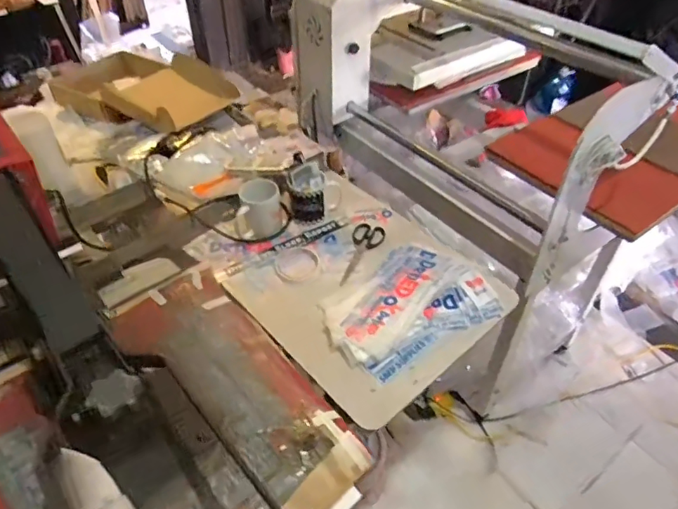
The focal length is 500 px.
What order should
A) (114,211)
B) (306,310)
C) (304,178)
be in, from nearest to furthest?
(306,310)
(304,178)
(114,211)

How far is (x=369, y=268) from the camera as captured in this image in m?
0.963

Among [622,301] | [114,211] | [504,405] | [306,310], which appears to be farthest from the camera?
[622,301]

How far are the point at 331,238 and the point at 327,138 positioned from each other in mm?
538

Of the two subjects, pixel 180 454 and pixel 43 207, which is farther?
pixel 43 207

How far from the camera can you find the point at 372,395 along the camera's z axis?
792 mm

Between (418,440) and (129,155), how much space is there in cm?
107.3

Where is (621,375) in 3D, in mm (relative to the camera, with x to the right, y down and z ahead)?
(915, 392, 1636)

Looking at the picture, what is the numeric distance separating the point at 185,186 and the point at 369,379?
2.099 ft

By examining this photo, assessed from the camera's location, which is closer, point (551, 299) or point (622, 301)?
point (551, 299)

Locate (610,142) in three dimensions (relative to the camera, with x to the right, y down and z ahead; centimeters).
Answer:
(45.6, -18.8, 84.1)

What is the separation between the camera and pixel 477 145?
138.9 cm

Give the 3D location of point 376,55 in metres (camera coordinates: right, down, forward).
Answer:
(0.110, -0.589, 1.473)

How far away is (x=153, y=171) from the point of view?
114.8 centimetres

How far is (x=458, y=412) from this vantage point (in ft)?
4.933

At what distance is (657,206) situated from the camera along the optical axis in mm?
1325

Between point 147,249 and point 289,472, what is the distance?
64.1cm

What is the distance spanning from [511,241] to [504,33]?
1.604 ft

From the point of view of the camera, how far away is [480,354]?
4.284ft

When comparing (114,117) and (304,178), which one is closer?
(304,178)

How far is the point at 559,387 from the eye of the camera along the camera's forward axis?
5.454 feet

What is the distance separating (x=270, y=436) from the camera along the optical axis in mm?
566

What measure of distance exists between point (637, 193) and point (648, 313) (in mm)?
712
